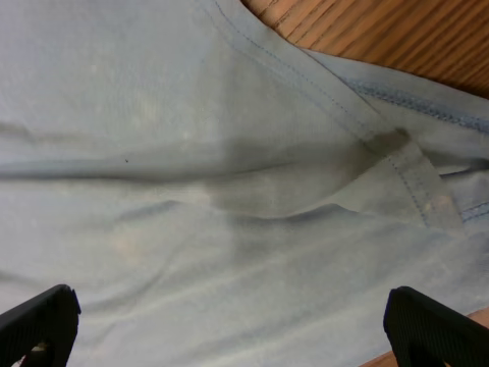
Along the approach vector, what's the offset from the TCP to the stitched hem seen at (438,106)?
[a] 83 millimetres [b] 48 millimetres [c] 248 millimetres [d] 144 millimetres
[a]
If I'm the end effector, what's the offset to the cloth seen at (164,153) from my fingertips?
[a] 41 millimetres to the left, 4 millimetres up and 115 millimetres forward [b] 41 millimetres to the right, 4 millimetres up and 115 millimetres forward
[a]
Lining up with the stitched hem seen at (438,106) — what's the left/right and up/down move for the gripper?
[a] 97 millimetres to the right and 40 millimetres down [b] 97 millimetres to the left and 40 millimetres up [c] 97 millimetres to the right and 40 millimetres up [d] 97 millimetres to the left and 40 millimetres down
[c]
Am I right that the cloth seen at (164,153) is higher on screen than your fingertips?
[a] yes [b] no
[a]
